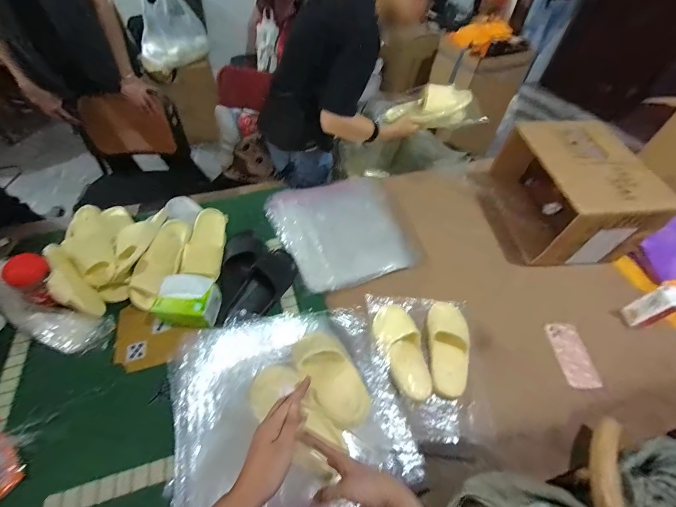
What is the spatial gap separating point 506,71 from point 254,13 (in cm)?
155.2

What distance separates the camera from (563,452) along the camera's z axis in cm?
67.2

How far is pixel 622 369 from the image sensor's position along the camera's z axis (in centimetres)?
76.8

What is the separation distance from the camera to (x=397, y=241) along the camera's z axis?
3.392 feet

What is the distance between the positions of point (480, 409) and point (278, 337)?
18.68 inches

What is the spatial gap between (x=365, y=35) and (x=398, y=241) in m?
0.600

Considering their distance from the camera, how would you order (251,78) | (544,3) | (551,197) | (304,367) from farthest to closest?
(544,3)
(251,78)
(551,197)
(304,367)

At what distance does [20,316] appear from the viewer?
0.768 meters

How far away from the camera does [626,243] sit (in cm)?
84.9

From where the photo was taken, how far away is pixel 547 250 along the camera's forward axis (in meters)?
0.869

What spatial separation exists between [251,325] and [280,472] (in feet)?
1.388

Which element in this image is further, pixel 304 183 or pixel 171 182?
pixel 171 182

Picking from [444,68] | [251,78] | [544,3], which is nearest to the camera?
[251,78]

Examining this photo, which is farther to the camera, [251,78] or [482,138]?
[482,138]

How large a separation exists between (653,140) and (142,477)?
243.2cm

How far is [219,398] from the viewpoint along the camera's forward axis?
66.9cm

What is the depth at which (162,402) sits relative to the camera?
26.86 inches

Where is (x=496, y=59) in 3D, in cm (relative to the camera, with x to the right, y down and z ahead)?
(84.9, -103.5, 168.9)

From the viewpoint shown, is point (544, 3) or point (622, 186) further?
point (544, 3)

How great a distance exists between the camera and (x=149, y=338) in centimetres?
76.9

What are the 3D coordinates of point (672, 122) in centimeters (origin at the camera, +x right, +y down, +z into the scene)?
(163.1, -63.9, 154.1)

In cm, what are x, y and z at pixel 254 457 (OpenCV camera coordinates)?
(-9.8, 23.9, 36.9)

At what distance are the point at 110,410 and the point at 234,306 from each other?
1.068 ft
